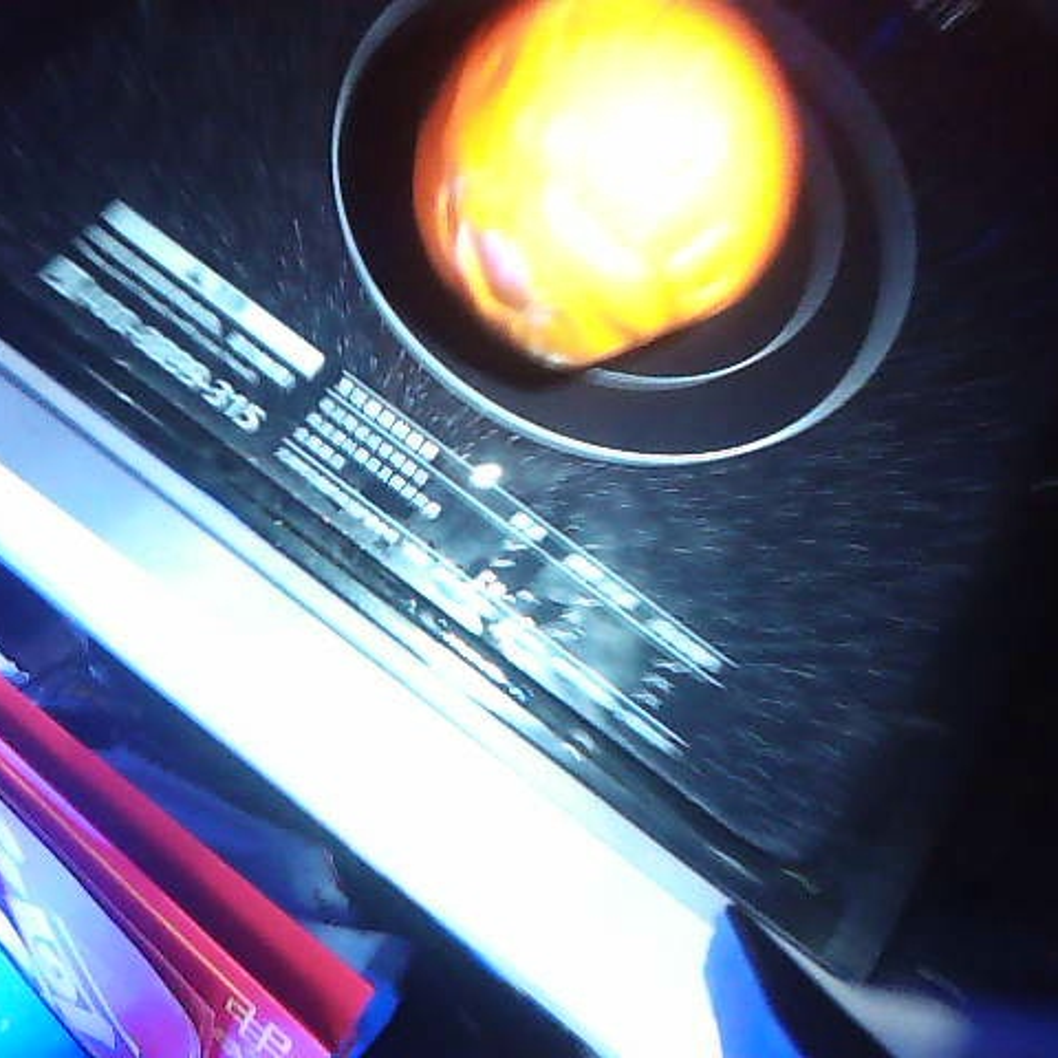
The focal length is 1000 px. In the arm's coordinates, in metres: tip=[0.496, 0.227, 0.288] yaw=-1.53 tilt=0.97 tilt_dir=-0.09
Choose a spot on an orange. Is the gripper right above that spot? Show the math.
Orange: at (609, 177)
Where the gripper would land: (243, 945)
Gap right in the image ~ 0.047 m
Gap up in the image ~ 0.129 m
Image right, in the arm's axes = (cos(yaw), sin(yaw)) = (cos(-1.53), sin(-1.53)) = (0.041, -0.999)
Image up, in the arm's axes = (-sin(yaw), cos(yaw)) = (0.999, 0.041)
Move = gap right * image right + gap up * image up = 0.047 * (0.041, -0.999) + 0.129 * (0.999, 0.041) = (0.131, -0.042) m
New position = tip + move = (0.496, 0.227) + (0.131, -0.042) = (0.627, 0.185) m
Length of the move = sqrt(0.131**2 + (-0.042)**2) = 0.138 m
Lined up (within 0.02 m)? 0.138 >= 0.02, so no
